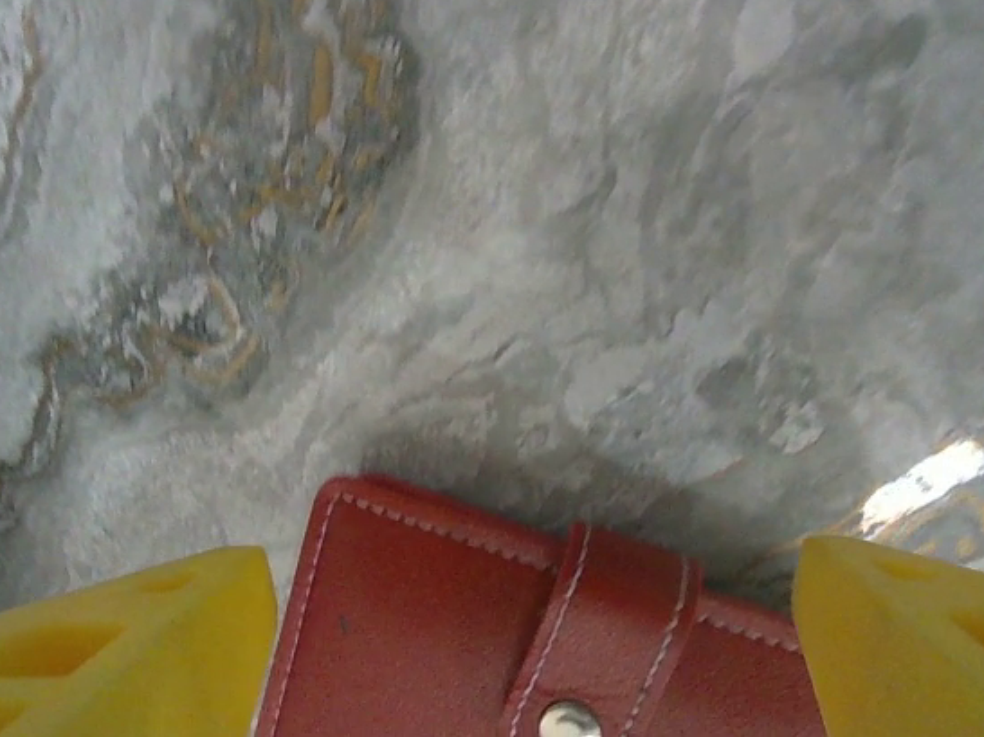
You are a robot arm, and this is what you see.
> How far do the fingertips need to slide left or right to match up with the card holder near 408,635? A rough figure will do.
left: 21 mm
> Compute the up-down displacement of the card holder near 408,635 from the gripper's pointing axis in the gripper's own frame. A rough figure will do.
down: 31 mm
> If we only count the gripper's forward direction, how far is the card holder near 408,635 from the fingertips? A rough figure will do.
16 mm
